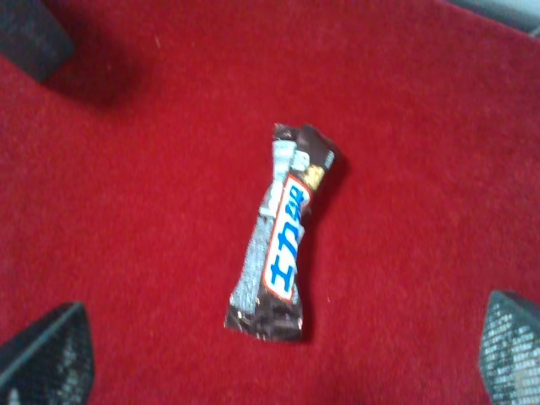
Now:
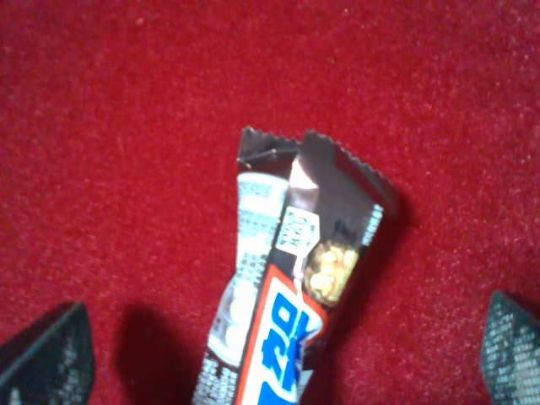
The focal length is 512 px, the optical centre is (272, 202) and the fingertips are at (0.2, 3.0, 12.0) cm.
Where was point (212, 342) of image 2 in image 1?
[262, 210]
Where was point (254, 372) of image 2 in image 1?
[281, 218]
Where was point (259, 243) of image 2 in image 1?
[284, 167]
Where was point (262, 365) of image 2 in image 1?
[285, 214]
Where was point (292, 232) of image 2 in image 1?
[297, 160]
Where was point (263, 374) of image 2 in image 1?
[285, 218]
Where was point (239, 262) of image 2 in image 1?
[275, 175]
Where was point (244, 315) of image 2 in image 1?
[277, 195]
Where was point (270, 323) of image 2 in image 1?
[289, 197]
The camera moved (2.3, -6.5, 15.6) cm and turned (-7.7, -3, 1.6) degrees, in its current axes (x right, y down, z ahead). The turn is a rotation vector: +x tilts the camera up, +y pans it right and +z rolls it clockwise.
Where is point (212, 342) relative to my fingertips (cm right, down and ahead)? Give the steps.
In image 1: (262, 210)
Lens distortion: small
Corrected for the turn = (262, 210) rotated by (7.7, 3, -1.6) degrees = (288, 141)
Parallax in y = 141 - 342 = -201 px
Pixels from centre = 141 - 202 = -61 px
Depth = (focal length * move down - pixels from centre * move ahead) / parallax = (512 * (-6.5) - (-61) * 15.6) / (-201) = (-3328 - (-951.6)) / (-201) = -2376.4 / (-201) = 11.8 cm
Right of the camera = (x - centre x) * depth / focal length = (212 - 272) * 11.8 / 512 = -1.4 cm
Down from the camera = (y - centre y) * depth / focal length = (342 - 202) * 11.8 / 512 = 3.2 cm
From the fingertips = (right, down, depth) - fingertips = (-1.4, 3.2, 11.8) - (0.2, 3.0, 12.0) = (-1.6, 0.2, -0.2) cm
Between the fingers? yes
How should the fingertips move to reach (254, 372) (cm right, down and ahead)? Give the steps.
In image 1: (281, 218)
Lens distortion: small
Corrected for the turn = (281, 218) rotated by (7.7, 3, -1.6) degrees = (307, 148)
Parallax in y = 148 - 372 = -224 px
Pixels from centre = 148 - 202 = -54 px
Depth = (focal length * move down - pixels from centre * move ahead) / parallax = (512 * (-6.5) - (-54) * 15.6) / (-224) = (-3328 - (-842.4)) / (-224) = -2485.6 / (-224) = 11.1 cm
Right of the camera = (x - centre x) * depth / focal length = (254 - 272) * 11.1 / 512 = -0.4 cm
Down from the camera = (y - centre y) * depth / focal length = (372 - 202) * 11.1 / 512 = 3.7 cm
From the fingertips = (right, down, depth) - fingertips = (-0.4, 3.7, 11.1) - (0.2, 3.0, 12.0) = (-0.6, 0.7, -0.9) cm
Between the fingers? yes
